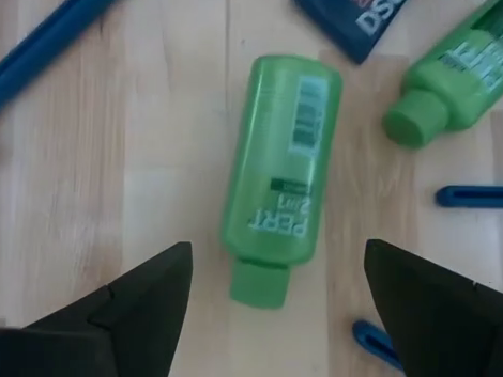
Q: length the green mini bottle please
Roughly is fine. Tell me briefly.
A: The actual length of the green mini bottle is close to 98mm.
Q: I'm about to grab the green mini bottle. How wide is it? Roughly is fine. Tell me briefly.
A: Measured across, the green mini bottle comes to 36mm.
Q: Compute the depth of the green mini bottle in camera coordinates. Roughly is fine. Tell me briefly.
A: The green mini bottle appears at a camera distance of 128mm.
